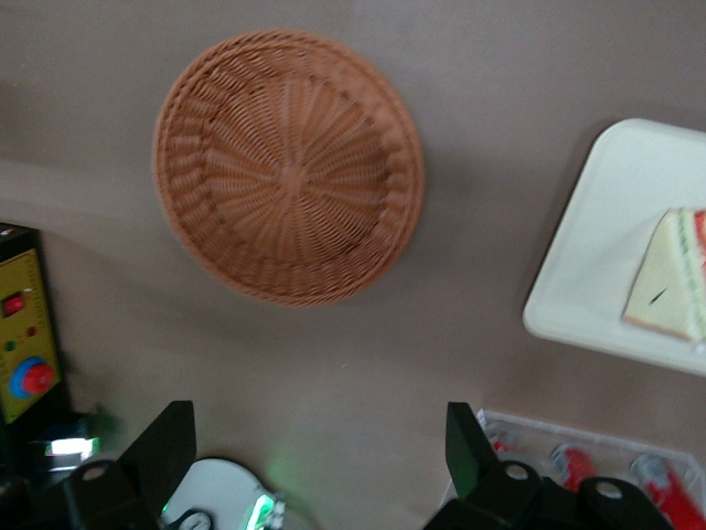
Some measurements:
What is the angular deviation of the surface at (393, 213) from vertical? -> Approximately 38 degrees.
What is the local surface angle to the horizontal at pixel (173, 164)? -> Approximately 64 degrees.
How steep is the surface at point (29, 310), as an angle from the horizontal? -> Approximately 90 degrees.
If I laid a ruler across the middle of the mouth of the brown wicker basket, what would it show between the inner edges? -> Approximately 27.6 cm.
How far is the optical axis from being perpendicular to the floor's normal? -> Approximately 65 degrees.
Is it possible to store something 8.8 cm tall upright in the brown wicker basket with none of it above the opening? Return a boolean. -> False
